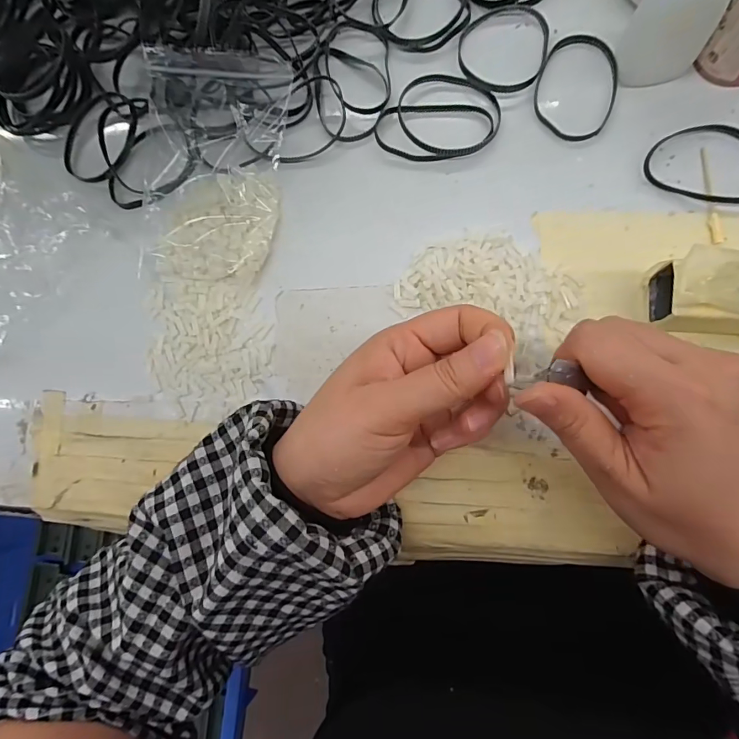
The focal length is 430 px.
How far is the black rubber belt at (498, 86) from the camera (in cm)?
27.1
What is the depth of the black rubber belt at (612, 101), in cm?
26.2
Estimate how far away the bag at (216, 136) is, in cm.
26.9
